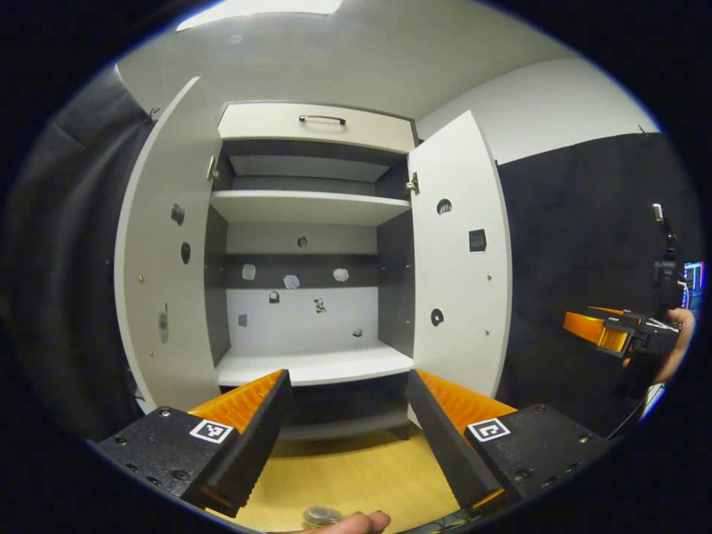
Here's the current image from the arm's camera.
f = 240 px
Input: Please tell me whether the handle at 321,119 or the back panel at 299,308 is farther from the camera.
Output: the back panel
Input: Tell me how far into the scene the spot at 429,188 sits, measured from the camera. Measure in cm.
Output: 51.7 centimetres
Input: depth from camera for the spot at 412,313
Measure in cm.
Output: 61.0 centimetres
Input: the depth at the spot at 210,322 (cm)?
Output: 48.7 centimetres
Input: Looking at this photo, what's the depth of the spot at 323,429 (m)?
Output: 0.505 metres
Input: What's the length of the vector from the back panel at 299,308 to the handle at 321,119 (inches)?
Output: 25.6 inches
